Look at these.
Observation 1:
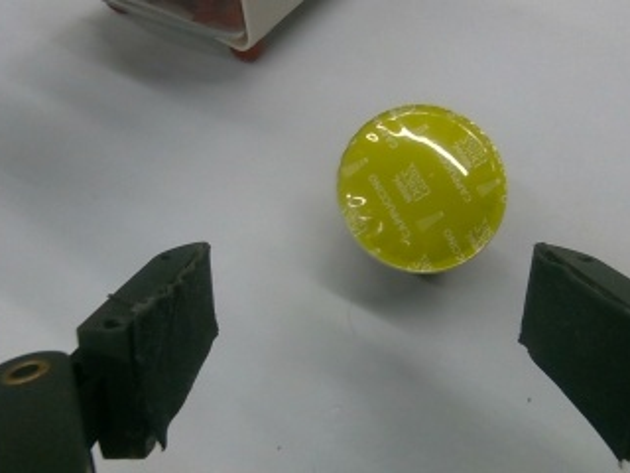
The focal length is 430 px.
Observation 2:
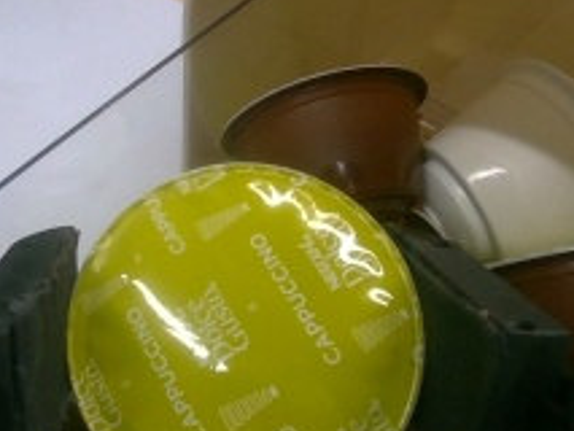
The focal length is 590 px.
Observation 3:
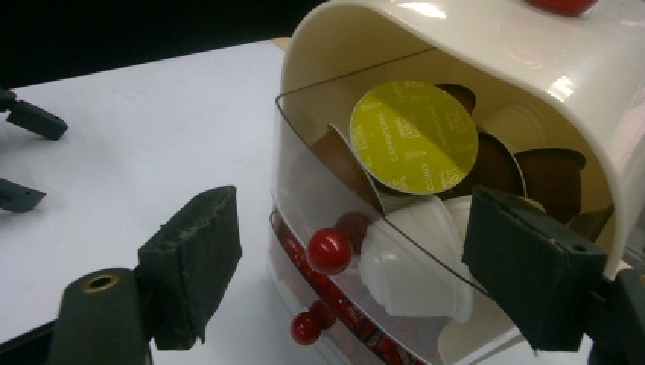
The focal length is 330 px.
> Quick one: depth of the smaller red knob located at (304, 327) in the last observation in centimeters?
17.7 cm
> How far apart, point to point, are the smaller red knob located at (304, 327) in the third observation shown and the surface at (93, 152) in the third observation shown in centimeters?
27.5 cm
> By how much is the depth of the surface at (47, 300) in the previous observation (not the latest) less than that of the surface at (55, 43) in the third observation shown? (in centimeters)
35.3 cm
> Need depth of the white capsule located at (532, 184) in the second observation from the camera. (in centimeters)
13.5 cm
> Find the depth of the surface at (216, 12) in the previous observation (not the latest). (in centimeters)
12.6 cm
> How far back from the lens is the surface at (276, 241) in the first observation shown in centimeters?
16.4 cm
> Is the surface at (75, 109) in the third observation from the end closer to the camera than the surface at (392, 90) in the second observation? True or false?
false
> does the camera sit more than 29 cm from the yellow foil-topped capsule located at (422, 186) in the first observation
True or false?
false
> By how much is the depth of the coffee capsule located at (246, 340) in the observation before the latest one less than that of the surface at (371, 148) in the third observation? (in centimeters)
6.0 cm
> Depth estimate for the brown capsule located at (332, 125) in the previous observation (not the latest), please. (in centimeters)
13.5 cm
